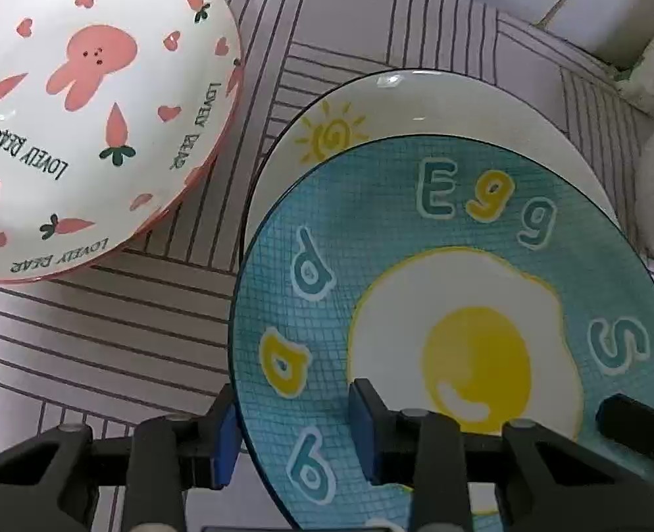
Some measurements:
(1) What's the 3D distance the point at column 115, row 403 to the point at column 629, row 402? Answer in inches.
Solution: 8.6 inches
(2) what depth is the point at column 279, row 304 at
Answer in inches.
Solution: 6.3 inches
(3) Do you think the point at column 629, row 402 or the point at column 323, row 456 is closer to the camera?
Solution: the point at column 323, row 456
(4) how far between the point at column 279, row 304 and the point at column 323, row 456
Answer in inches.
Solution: 2.0 inches
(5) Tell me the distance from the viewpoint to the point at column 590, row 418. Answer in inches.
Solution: 7.2 inches
